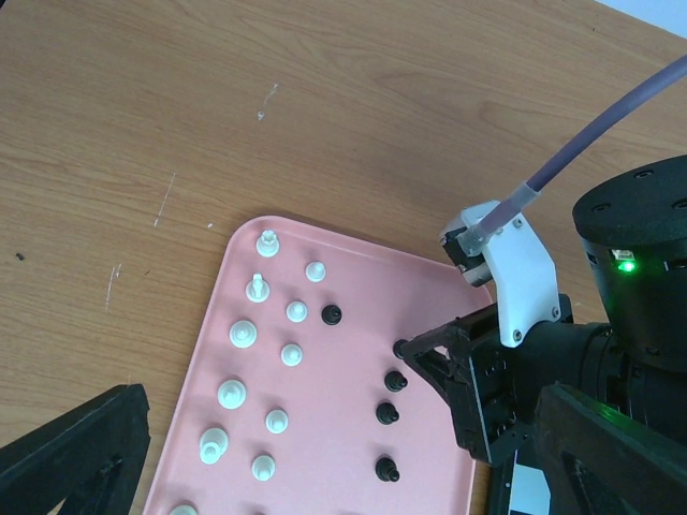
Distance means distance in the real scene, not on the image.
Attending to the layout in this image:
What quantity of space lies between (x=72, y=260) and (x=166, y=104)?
144 mm

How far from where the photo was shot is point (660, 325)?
140 mm

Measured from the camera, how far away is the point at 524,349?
0.688 feet

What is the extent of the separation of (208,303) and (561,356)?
0.768 ft

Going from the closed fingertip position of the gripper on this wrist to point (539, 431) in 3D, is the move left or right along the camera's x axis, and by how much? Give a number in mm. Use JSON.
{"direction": "right", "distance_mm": 44}

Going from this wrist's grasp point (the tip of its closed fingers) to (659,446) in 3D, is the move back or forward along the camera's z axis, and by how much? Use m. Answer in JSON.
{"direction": "back", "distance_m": 0.032}

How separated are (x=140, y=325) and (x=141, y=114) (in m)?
0.170

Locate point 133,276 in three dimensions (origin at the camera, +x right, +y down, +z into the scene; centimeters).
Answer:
(-15.1, 1.2, 30.7)

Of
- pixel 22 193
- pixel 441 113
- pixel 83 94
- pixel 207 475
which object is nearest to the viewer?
pixel 207 475

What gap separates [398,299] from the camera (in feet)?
1.120

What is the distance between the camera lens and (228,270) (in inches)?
12.54

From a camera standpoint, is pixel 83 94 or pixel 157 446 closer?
pixel 157 446

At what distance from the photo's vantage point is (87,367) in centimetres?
28.6

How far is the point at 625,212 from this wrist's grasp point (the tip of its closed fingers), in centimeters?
11.8

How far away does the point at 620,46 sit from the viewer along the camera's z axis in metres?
0.472

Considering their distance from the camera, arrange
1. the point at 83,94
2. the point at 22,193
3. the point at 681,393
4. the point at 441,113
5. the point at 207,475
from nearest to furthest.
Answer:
the point at 681,393 → the point at 207,475 → the point at 22,193 → the point at 83,94 → the point at 441,113

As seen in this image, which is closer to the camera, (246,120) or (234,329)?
(234,329)

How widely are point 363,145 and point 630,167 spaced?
286 mm

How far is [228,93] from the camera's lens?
357mm

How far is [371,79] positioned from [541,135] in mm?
178

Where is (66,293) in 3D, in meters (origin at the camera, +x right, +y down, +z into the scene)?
(-0.194, 0.024, 0.295)

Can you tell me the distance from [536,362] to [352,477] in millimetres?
169

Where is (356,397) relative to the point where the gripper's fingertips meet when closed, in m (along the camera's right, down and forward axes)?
(0.012, 0.069, 0.220)

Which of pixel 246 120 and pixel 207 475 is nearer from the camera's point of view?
pixel 207 475

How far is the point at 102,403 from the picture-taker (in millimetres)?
80

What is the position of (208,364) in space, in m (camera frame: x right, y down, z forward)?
(-0.093, 0.075, 0.299)

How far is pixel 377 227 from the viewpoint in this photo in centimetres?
35.6
